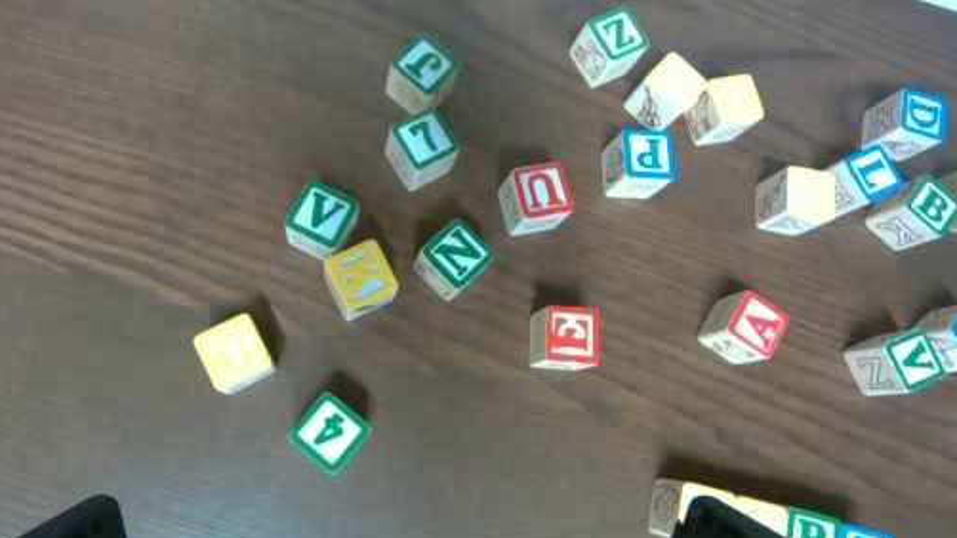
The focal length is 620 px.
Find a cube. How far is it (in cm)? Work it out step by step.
Location: (908, 119)
Edges: (890, 97), (919, 151)
Size in the image = sqrt((919 - 890)^2 + (151 - 97)^2) = 61 px
True size ≈ 3.8 cm
Distance = focal length * true size / size in the image = 620 * 3.8 / 61 = 38.6 cm
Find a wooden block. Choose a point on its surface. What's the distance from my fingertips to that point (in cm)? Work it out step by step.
Where the fingertips would meet: pixel (391, 533), depth ≈ 9.5 cm
Wooden block: pixel (424, 71), depth ≈ 34.9 cm
Ahead = object depth - fingertip depth = 34.9 - 9.5 = 25.4 cm
Right of the fingertips ≈ 1.6 cm
Down from the fingertips ≈ -17.0 cm
Total distance = sqrt(ahead^2 + right^2 + down^2) = sqrt(25.4^2 + 1.6^2 + (-17.0)^2) = 30.6 cm
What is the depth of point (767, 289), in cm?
38.0
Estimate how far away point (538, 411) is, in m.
0.350
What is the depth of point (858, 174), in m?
0.368
